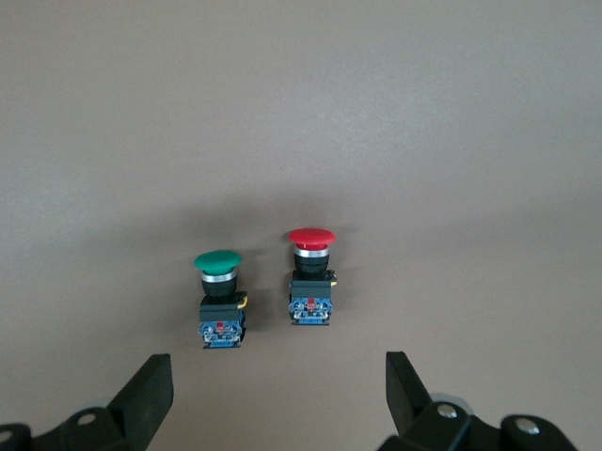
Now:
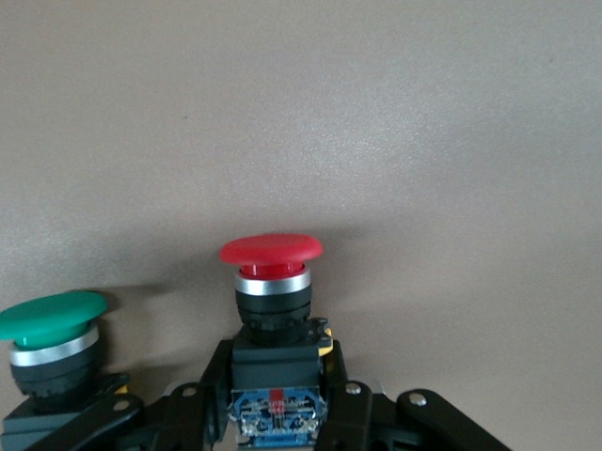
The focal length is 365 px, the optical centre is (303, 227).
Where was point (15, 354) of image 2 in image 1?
[205, 276]
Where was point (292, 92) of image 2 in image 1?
[328, 162]
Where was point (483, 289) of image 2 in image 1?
[413, 259]
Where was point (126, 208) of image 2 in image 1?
[247, 213]
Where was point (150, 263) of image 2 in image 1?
[256, 240]
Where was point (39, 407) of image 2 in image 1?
[213, 301]
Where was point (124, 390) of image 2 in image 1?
[246, 298]
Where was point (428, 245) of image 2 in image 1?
[389, 237]
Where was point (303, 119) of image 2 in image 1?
[333, 175]
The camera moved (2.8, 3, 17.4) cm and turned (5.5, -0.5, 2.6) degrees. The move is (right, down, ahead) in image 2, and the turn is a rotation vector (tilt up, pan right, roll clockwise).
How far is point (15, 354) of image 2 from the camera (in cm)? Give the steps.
In image 1: (205, 276)
Lens distortion: small
With the camera's turn undone = (205, 276) rotated by (-5.5, 0.5, -2.6) degrees = (210, 317)
Disparity in x = 210 − 15 = 195 px
Pixels from centre = 210 − 303 = -93 px
Depth = (focal length × move right − pixels from centre × move ahead) / disparity = (365 × 2.8 − (-93) × 17.4) / 195 = (1022 − (-1618.2)) / 195 = 2640.2 / 195 = 13.5 cm
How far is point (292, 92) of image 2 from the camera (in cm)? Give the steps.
In image 1: (328, 162)
Lens distortion: small
With the camera's turn undone = (328, 162) rotated by (-5.5, 0.5, -2.6) degrees = (329, 196)
Disparity in y = 196 − 92 = 104 px
Pixels from centre = 196 − 227 = -31 px
Depth = (focal length × move down − pixels from centre × move ahead) / disparity = (365 × 3 − (-31) × 17.4) / 104 = (1095 − (-539.4)) / 104 = 1634.4 / 104 = 15.7 cm
